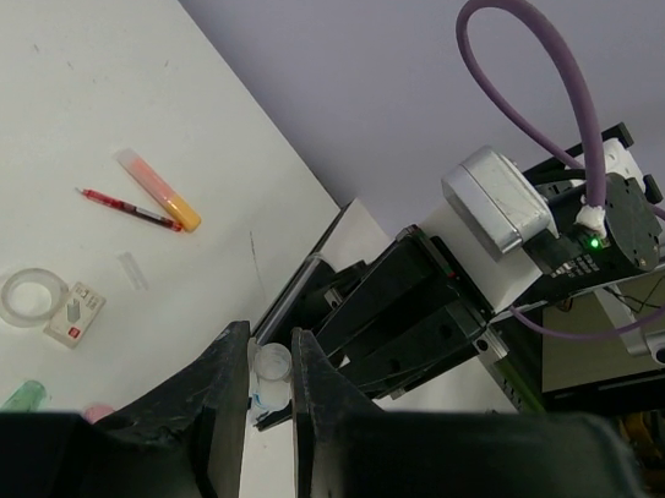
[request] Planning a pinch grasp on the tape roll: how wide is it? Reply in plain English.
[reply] Just about 4.5 cm.
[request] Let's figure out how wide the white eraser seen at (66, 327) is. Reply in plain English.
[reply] About 3.0 cm across.
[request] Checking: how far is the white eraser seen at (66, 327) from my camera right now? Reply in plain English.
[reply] Maybe 42.1 cm.
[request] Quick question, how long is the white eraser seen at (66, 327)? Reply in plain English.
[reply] around 5.6 cm
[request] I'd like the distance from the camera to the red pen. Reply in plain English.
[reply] Somewhere near 50.0 cm.
